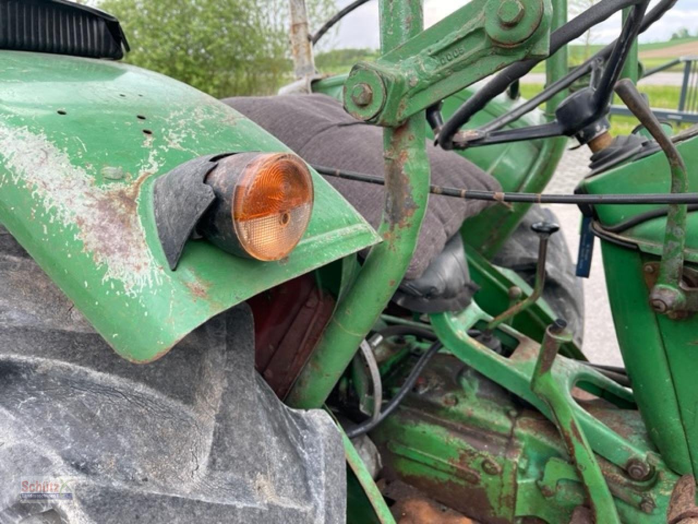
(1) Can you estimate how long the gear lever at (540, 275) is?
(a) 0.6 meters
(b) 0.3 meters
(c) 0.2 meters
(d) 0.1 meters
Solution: c
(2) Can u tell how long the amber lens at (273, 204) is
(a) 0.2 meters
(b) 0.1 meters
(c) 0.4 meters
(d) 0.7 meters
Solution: b
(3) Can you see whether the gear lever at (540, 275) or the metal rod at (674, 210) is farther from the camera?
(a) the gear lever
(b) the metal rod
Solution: a
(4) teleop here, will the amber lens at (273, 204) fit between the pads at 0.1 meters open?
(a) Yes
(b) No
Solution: a
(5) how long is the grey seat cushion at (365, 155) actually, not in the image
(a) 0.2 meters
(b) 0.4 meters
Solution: b
